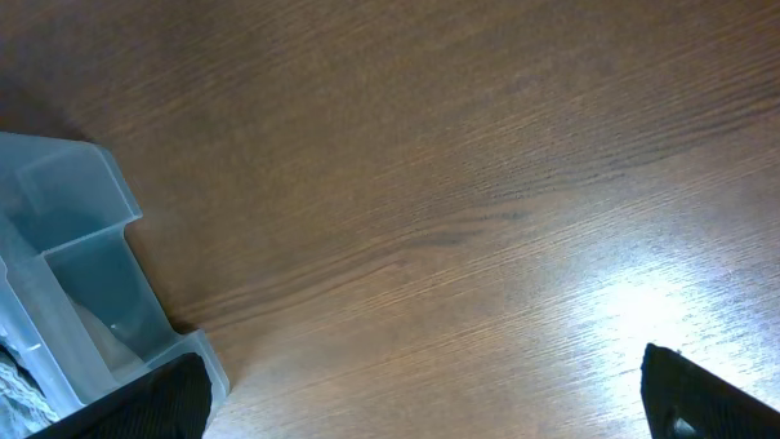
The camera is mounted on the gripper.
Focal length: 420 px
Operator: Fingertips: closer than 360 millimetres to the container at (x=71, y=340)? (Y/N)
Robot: Y.
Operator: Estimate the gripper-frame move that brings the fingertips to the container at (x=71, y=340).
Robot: 186 millimetres to the left, 82 millimetres down, 108 millimetres forward.
